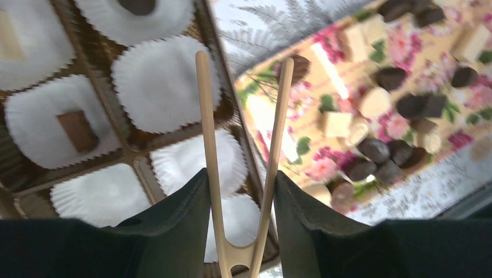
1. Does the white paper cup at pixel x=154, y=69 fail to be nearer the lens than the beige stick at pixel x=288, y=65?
yes
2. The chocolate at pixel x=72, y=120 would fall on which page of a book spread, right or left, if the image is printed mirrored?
right
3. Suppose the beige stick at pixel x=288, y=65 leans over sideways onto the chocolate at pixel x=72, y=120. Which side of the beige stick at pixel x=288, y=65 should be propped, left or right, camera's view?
left
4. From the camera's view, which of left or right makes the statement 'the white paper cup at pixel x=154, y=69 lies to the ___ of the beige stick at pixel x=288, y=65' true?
left
